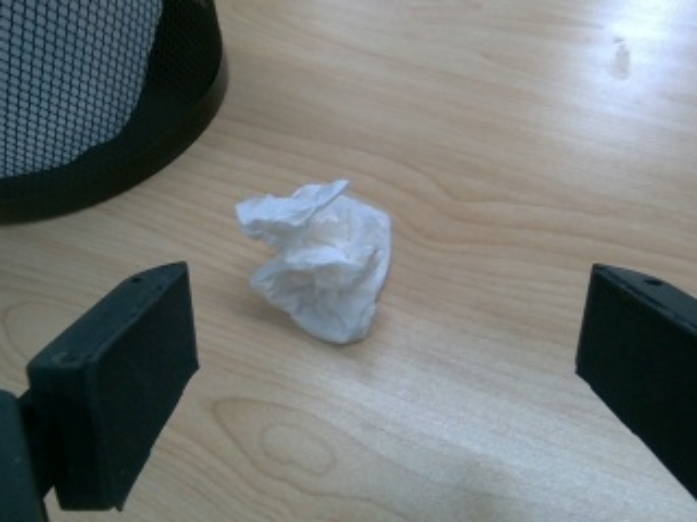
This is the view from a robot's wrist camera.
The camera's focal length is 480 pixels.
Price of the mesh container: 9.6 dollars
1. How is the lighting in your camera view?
It looks like soft daylight, with a bright glare on the wood at the top right.
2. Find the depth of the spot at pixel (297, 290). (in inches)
6.6 inches
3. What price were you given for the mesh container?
9.6 dollars
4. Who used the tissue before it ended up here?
Can't tell from the photo
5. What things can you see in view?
Crumpled tissue, black mesh bin, wooden surface, gripper fingers
